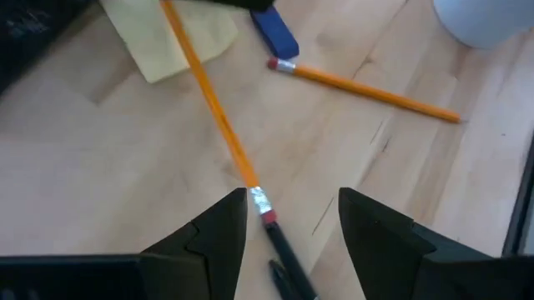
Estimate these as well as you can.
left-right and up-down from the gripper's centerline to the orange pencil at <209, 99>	Left: 2 inches and up: 1 inch.
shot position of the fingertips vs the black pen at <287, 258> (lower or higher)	Higher.
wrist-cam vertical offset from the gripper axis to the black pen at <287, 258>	Down: 3 inches.
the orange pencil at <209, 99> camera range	8 inches.
